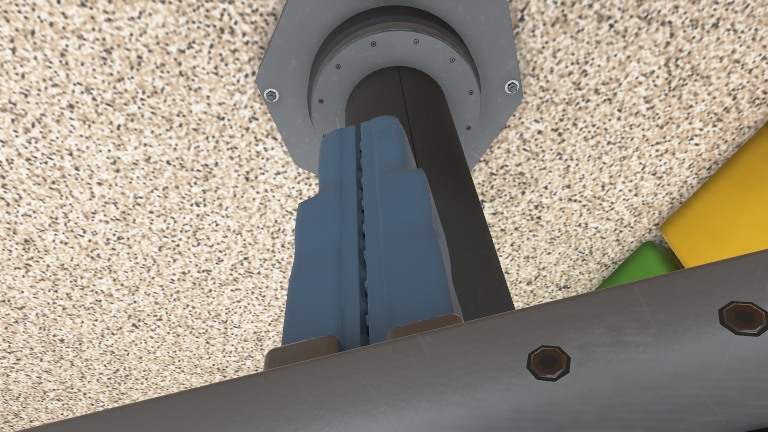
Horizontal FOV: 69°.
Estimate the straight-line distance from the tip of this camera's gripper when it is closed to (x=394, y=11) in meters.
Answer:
0.79

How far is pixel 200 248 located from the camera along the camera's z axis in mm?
1248

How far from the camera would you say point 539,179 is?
3.891ft

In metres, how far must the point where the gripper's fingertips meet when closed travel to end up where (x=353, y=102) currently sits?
0.71

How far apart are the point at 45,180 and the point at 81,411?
31.81 inches

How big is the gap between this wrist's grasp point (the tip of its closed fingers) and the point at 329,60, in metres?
0.75

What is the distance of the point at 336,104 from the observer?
90.1cm

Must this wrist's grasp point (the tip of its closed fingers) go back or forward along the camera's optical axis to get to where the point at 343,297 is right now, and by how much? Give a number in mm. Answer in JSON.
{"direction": "back", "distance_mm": 55}

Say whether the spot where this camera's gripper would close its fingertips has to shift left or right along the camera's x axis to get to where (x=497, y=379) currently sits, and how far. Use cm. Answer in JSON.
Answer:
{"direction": "right", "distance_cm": 1.7}

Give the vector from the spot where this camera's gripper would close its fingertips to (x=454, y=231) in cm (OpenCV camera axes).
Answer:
(7.4, 3.3, 39.5)

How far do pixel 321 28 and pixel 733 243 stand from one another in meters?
0.89

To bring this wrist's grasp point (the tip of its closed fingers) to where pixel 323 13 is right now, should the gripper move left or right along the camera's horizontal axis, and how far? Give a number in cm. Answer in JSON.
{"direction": "left", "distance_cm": 9.4}

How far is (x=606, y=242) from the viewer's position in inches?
51.47

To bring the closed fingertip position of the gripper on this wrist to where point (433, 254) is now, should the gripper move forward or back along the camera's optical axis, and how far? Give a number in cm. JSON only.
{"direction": "back", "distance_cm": 5.4}

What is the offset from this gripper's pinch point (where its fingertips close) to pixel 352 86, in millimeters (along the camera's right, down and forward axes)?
(-46, -188, 730)

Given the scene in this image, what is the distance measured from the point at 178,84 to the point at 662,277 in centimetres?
105.8

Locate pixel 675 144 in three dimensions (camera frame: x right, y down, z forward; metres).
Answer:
(0.604, -0.148, 1.152)

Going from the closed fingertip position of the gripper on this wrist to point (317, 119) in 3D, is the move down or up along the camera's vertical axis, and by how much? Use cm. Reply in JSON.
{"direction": "up", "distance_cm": 14.1}

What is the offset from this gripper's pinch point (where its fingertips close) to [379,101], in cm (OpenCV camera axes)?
(-0.2, -14.4, 63.0)

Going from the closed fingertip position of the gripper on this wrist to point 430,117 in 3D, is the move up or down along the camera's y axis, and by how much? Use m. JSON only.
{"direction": "up", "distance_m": 0.114}
